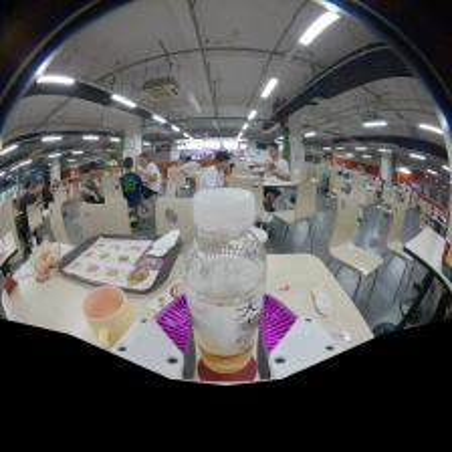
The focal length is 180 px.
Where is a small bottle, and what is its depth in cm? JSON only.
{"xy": [224, 275], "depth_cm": 9.0}
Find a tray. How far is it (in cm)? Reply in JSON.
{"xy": [172, 253], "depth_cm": 47.5}
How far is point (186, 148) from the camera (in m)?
7.307
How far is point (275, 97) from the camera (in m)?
4.835
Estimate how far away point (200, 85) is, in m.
4.045
